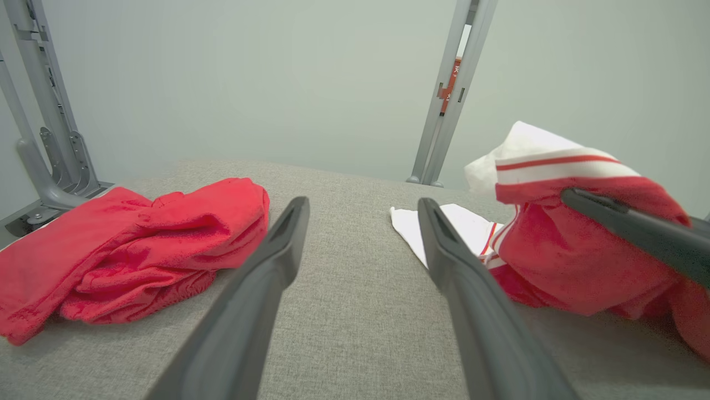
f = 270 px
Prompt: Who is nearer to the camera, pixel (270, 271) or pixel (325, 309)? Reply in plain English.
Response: The nearer one is pixel (270, 271).

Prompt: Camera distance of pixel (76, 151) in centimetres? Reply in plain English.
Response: 78cm from the camera.

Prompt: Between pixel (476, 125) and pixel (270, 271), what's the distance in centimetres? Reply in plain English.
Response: Close to 75cm.

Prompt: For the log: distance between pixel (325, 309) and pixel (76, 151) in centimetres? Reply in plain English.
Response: About 99cm, straight-line.

